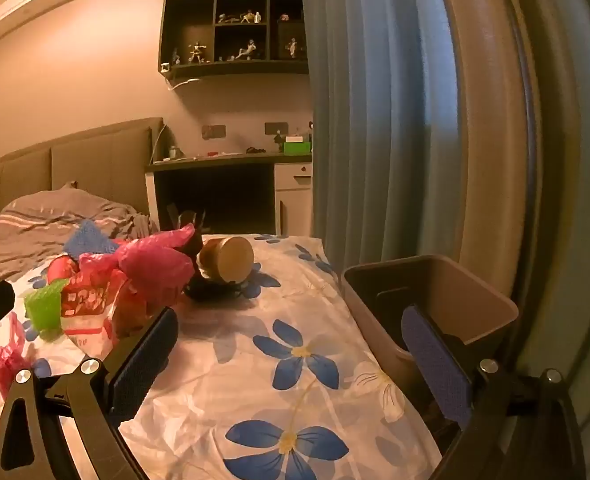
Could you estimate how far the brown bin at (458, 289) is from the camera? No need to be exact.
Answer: 43 cm
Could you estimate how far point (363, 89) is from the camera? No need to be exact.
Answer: 81 cm
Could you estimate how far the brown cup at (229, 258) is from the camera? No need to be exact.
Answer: 38 cm
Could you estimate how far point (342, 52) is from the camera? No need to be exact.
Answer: 91 cm
